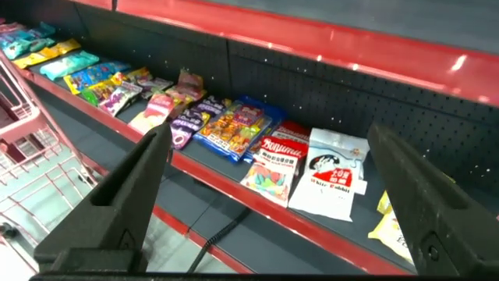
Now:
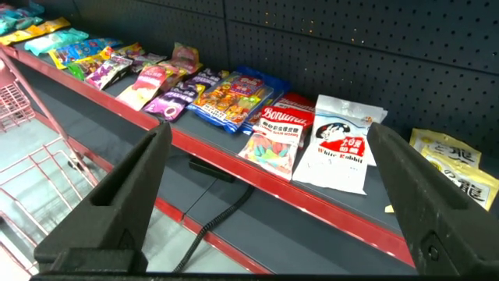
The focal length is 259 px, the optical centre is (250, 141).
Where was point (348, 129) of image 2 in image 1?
[337, 161]
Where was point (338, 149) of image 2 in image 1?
[329, 179]
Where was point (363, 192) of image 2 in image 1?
[350, 219]
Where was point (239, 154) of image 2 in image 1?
[241, 182]
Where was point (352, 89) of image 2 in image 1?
[342, 121]
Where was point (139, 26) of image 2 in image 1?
[147, 53]
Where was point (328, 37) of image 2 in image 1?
[321, 76]
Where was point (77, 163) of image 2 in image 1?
[87, 177]
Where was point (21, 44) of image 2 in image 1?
[36, 68]
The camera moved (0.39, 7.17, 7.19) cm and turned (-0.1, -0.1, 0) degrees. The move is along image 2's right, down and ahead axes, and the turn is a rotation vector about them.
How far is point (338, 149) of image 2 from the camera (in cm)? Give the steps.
Match in image 1: (329, 179)
Lens distortion: small
With the camera's turn undone = (329, 179) rotated by (0.1, 0.1, 0) degrees = (329, 179)
Shift in y = 179 - 149 = 30 px
Pixels from centre = 179 - 141 = 38 px
Depth = (focal length × move down - pixels from centre × move ahead) / shift = (259 × 7.17 - 38 × 7.19) / 30 = (1857.03 - 273.22) / 30 = 1583.81 / 30 = 52.8 cm
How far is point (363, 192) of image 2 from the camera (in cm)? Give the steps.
Match in image 1: (350, 219)
Lens distortion: small
With the camera's turn undone = (350, 219) rotated by (0.1, 0.1, 0) degrees = (350, 219)
Shift in y = 219 - 192 = 27 px
Pixels from centre = 219 - 141 = 78 px
Depth = (focal length × move down - pixels from centre × move ahead) / shift = (259 × 7.17 - 78 × 7.19) / 27 = (1857.03 - 560.82) / 27 = 1296.21 / 27 = 48.0 cm
